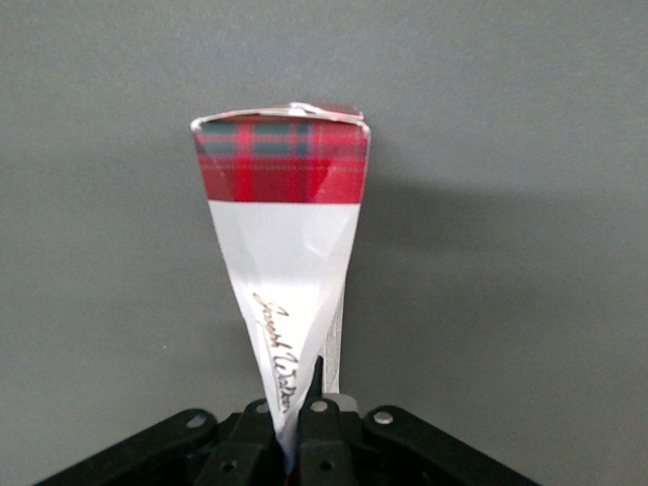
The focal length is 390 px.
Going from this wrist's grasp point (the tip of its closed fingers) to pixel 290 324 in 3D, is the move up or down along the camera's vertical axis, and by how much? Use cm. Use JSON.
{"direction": "up", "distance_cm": 3.0}

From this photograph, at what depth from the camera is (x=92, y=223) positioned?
0.210 meters

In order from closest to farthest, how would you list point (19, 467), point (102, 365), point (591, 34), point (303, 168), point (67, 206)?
point (303, 168) → point (591, 34) → point (67, 206) → point (102, 365) → point (19, 467)

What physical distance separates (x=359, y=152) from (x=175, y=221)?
0.442 feet

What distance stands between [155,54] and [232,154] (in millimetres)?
117

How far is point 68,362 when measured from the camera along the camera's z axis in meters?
0.239

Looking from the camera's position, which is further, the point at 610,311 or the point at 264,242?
the point at 610,311

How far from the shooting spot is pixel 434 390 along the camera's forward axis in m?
0.237

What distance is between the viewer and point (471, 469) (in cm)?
8.9

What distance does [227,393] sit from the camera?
0.795ft

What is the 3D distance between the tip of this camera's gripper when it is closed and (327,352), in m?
0.045

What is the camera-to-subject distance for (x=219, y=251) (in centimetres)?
21.3

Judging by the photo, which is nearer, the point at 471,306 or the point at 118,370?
the point at 471,306

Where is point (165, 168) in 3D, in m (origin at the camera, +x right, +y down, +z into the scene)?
(-0.082, -0.041, 0.200)

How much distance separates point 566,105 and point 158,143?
199 mm

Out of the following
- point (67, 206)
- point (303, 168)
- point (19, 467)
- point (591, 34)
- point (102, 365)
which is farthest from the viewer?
point (19, 467)

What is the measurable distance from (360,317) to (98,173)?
0.159 meters

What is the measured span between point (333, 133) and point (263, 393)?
18.7 centimetres

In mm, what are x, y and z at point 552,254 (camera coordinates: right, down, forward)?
(120, 3, 208)

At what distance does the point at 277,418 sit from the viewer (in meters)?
0.112

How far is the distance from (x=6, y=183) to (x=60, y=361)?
0.357 ft

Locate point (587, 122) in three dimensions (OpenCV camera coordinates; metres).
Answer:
(0.125, -0.061, 0.187)

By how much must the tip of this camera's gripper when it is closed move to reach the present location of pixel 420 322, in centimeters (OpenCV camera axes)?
(6.5, -1.0, 6.0)

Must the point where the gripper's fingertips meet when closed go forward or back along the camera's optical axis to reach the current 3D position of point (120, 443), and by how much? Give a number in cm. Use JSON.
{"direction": "back", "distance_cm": 6.4}

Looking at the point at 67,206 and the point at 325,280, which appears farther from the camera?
the point at 67,206

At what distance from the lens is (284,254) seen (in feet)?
0.364

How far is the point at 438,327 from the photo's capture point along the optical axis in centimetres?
22.4
